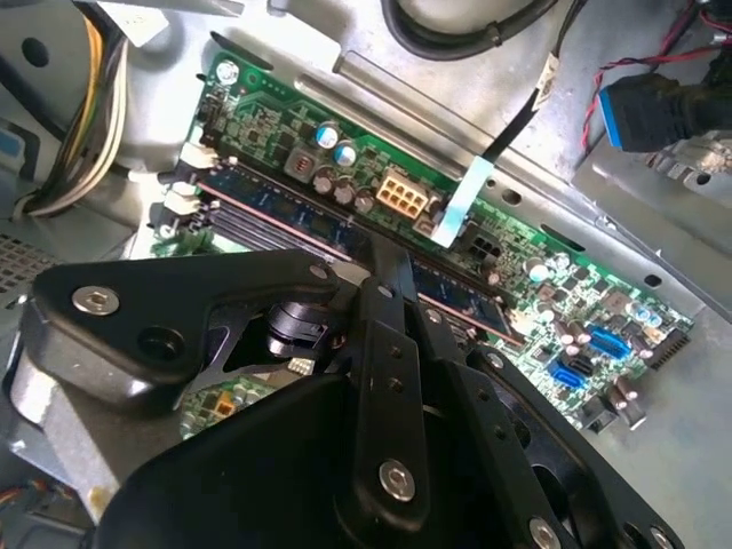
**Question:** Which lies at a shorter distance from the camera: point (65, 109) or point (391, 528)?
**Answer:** point (391, 528)

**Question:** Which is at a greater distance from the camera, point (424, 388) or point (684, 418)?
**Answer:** point (684, 418)

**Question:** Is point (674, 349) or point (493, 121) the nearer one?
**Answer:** point (493, 121)

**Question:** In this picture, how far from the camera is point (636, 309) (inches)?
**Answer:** 8.3 inches

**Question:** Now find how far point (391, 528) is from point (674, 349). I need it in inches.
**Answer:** 8.6 inches

